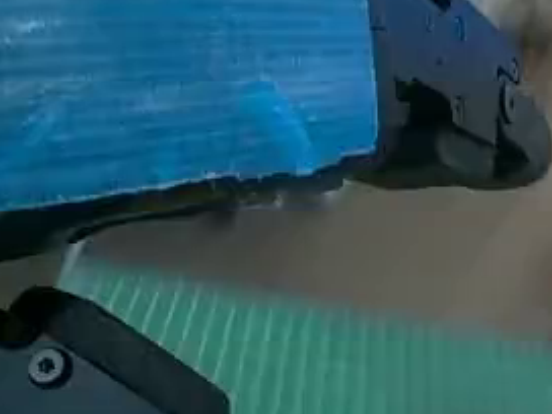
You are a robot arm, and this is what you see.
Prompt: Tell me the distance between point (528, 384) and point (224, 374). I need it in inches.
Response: About 6.1 inches.

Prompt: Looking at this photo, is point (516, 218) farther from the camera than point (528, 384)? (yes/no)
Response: Yes.

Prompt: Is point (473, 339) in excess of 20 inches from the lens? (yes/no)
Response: No.

